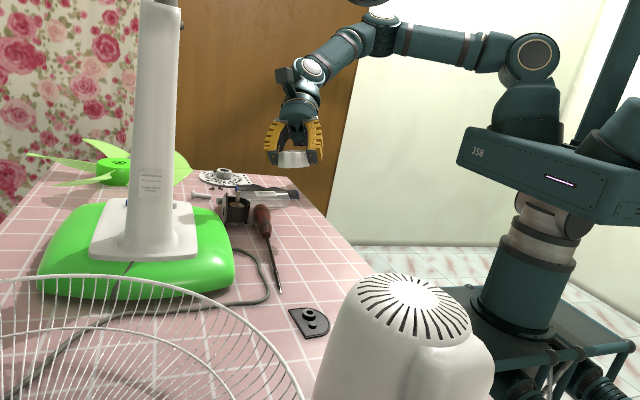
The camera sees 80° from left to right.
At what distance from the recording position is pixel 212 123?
127.0cm

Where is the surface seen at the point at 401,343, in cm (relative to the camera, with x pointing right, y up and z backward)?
(5.5, -9.7, -25.8)

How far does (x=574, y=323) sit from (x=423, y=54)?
795 millimetres

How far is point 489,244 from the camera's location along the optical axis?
283.5 cm

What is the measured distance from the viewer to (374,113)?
6.975ft

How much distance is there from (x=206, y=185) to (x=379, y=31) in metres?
0.550

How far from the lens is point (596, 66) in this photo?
95.55 inches

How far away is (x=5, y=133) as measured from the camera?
107.9 cm

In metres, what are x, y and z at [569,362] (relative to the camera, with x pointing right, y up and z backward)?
(0.571, -0.372, -0.875)

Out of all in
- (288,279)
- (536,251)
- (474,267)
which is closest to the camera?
(288,279)

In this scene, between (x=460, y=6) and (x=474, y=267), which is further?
(x=474, y=267)

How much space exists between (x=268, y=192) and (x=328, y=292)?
303 millimetres

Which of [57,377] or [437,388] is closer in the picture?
[437,388]

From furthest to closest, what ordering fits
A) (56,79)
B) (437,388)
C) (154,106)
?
(56,79)
(154,106)
(437,388)

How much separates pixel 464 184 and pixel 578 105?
0.908m

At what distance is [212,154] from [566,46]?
2371 millimetres

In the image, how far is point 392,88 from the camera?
2.109 metres

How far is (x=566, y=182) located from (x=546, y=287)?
0.277 meters

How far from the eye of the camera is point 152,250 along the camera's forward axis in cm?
44.5

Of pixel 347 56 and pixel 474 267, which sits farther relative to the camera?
pixel 474 267

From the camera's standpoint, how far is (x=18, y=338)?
349 mm

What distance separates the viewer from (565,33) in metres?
2.379

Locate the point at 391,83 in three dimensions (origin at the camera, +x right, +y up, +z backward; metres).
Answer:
(0.392, 0.639, -2.096)
